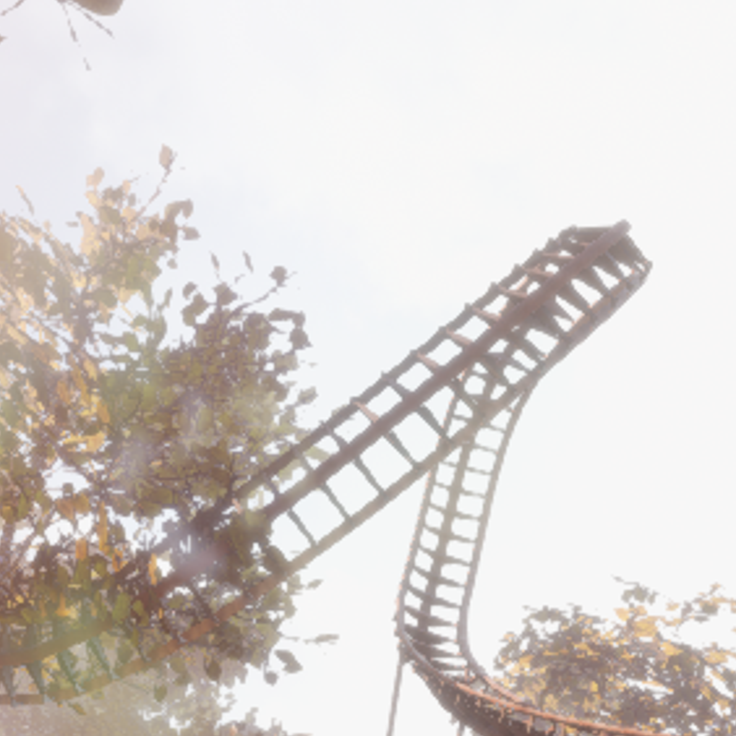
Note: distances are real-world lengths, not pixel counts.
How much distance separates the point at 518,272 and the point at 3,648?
15.2 m

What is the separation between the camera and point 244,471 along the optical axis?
24.2 m

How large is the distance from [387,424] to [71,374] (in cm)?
660

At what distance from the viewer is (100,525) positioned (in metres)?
16.1

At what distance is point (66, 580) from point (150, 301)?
8.61m

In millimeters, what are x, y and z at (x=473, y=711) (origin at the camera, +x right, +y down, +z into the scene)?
(2525, 8751, 20873)

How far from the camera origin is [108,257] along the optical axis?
19341 mm

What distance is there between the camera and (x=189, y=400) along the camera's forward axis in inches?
717

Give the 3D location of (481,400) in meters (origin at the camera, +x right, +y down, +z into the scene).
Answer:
(3.66, 1.37, 30.44)

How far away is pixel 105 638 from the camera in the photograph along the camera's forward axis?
2144 cm

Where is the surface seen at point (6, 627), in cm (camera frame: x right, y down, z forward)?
(-875, 629, 1837)

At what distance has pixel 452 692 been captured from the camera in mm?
22634

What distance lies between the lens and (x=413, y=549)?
28712 millimetres

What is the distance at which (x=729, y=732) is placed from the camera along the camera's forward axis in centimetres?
5086

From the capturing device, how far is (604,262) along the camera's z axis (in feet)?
69.5
